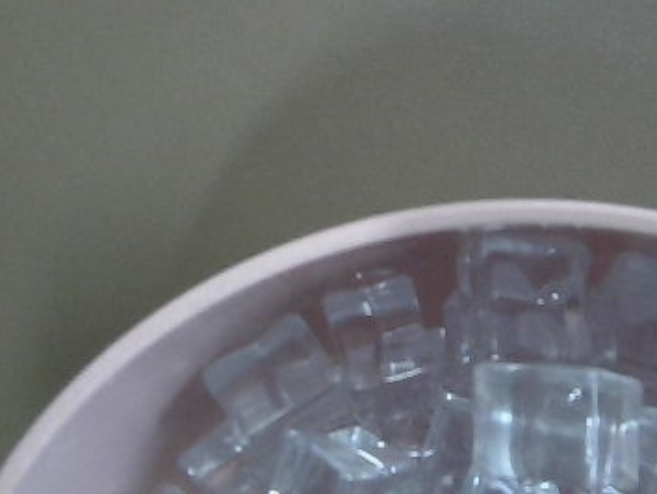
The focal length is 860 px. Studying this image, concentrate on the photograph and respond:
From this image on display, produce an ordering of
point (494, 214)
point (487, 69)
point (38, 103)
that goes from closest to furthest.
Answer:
point (494, 214), point (487, 69), point (38, 103)

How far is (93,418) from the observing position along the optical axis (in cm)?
14.7

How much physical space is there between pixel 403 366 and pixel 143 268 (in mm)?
87

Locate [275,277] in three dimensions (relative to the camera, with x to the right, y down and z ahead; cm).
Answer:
(-0.8, 0.5, 12.9)

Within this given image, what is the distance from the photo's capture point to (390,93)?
21.8cm

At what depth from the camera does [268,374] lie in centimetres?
18.3

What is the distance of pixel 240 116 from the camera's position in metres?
0.226

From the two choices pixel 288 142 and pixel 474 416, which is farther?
pixel 288 142

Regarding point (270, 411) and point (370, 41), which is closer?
point (270, 411)

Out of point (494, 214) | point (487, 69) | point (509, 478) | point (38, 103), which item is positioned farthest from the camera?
point (38, 103)

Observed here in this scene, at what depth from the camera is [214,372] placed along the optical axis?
0.180 metres

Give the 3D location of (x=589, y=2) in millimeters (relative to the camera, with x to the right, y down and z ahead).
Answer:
(65, -60, 207)

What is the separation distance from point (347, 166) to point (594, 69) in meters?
0.067

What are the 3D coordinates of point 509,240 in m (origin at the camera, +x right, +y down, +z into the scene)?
(0.034, -0.001, 0.160)

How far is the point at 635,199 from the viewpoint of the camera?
212mm

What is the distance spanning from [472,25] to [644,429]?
0.106 metres

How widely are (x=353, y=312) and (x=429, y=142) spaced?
0.057 meters

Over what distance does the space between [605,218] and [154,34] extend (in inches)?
5.77

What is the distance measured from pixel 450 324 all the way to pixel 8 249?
0.131 metres

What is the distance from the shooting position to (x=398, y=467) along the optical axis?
17.9 cm

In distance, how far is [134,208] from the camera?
23.4 centimetres

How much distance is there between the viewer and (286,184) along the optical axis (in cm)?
22.7
